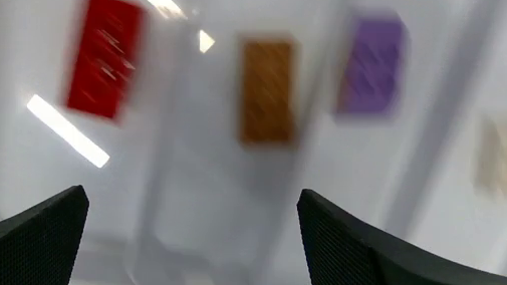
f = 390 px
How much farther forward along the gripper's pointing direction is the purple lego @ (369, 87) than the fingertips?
~8.4 centimetres

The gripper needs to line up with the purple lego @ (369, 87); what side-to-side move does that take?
right by 9.6 centimetres

